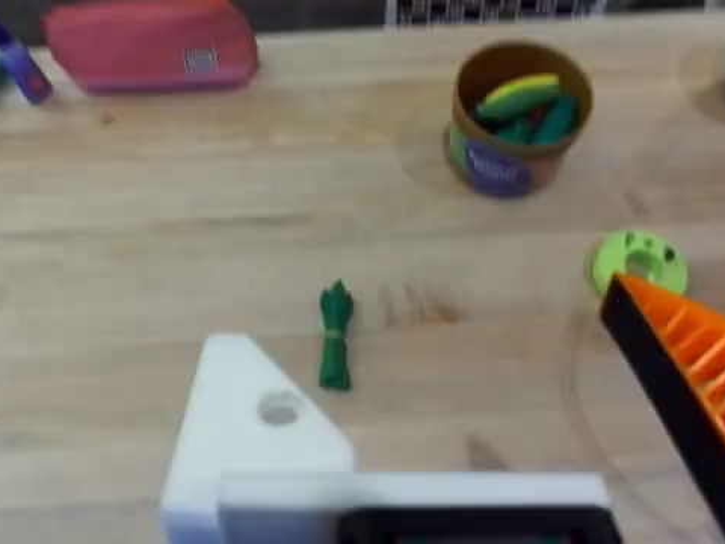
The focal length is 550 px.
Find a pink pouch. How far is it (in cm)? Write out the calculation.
Location: (136, 46)
Edge pixels: (51, 48), (256, 42)
Size in the image = sqrt((256 - 51)^2 + (48 - 42)^2) = 205 px
True size: about 24.3 cm
Distance from the camera = focal length * true size / size in the image = 550 * 24.3 / 205 = 65.2 cm
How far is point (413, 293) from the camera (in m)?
0.57
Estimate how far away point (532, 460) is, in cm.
49.0
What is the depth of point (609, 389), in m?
0.52
